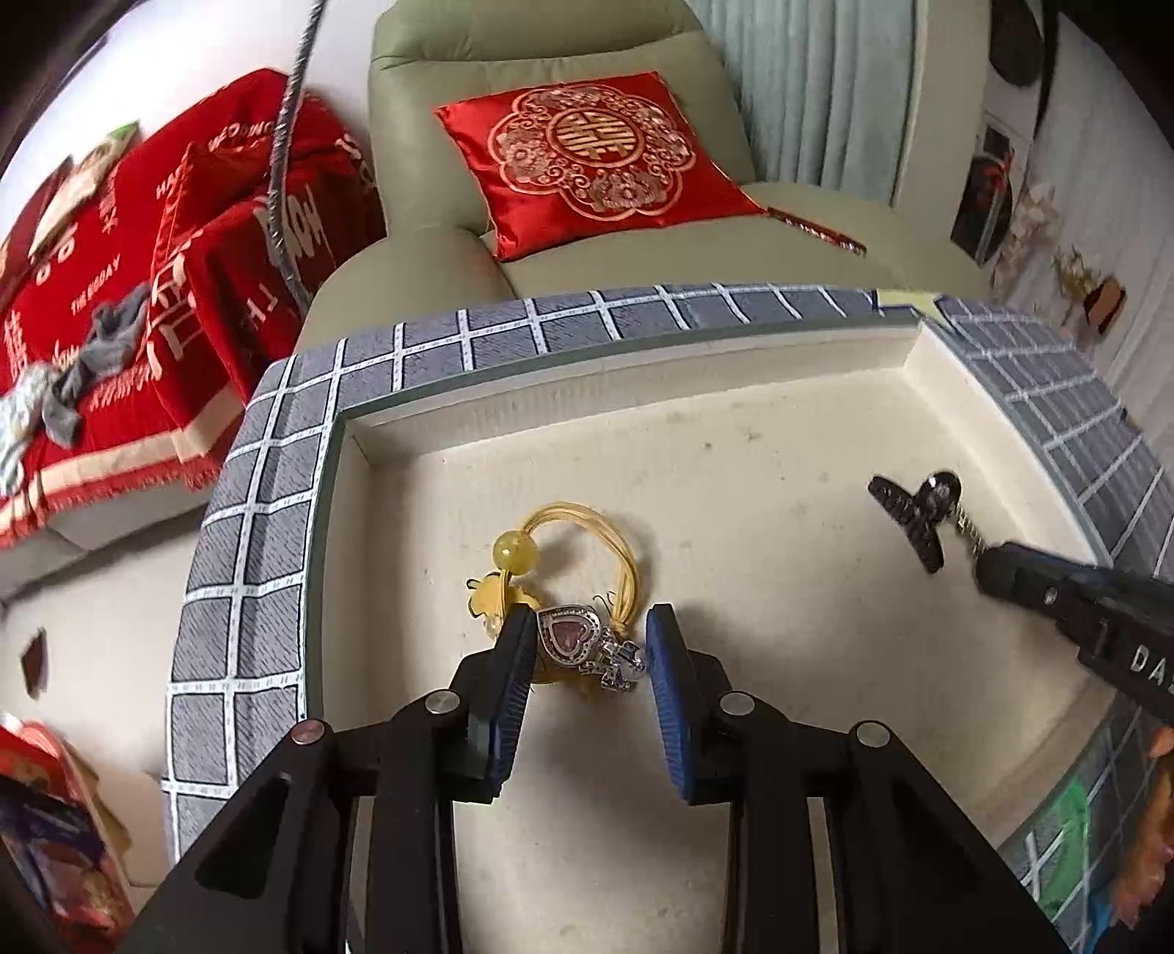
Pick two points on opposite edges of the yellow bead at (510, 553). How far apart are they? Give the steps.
Real size ≈ 1.4 cm
Edges: (492, 553), (538, 553)
Size in pixels = 538 - 492 = 46 px
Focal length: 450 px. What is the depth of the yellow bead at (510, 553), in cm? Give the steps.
Distance = focal length × real size / size in pixels = 450 × 1.4 / 46 = 13.7 cm
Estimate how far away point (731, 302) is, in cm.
24.8
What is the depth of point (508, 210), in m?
0.53
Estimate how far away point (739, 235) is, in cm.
51.1
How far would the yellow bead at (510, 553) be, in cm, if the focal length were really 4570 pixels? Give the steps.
Distance = focal length × real size / size in pixels = 4570 × 1.4 / 46 = 139.1 cm
